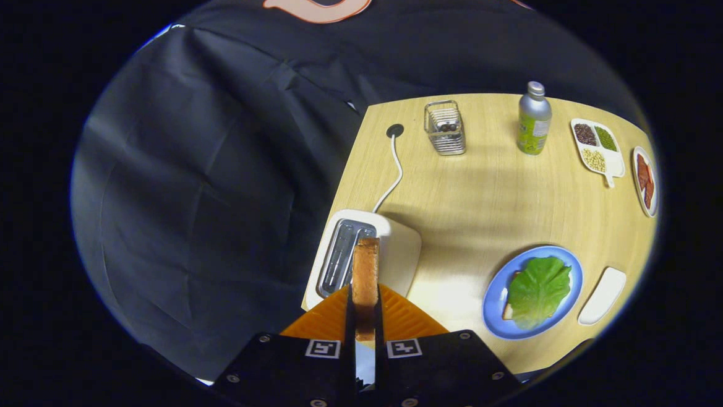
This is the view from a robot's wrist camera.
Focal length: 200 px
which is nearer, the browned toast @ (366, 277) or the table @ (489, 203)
the browned toast
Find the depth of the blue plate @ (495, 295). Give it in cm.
25.9 cm
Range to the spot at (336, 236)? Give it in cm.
32.8 cm
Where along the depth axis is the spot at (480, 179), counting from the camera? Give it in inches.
14.5 in
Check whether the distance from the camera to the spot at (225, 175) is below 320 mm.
no
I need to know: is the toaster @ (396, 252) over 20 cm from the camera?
yes
